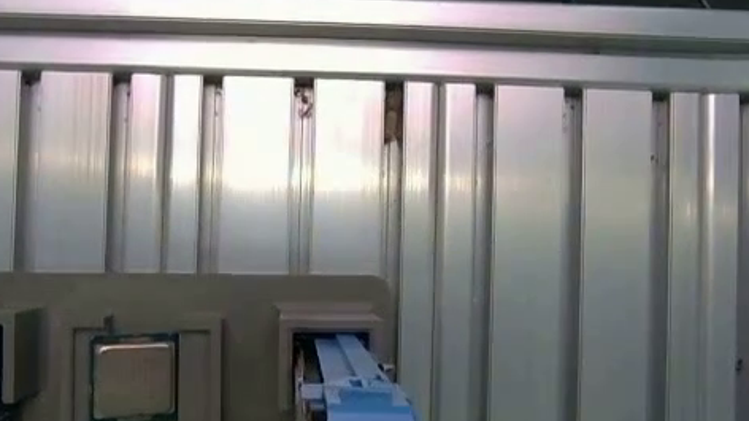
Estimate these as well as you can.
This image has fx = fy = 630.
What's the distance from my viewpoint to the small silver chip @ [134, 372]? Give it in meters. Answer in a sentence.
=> The small silver chip @ [134, 372] lies at roughly 0.255 meters from the camera.
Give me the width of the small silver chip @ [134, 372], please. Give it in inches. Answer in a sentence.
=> The estimated width of the small silver chip @ [134, 372] is 1.3 inches.
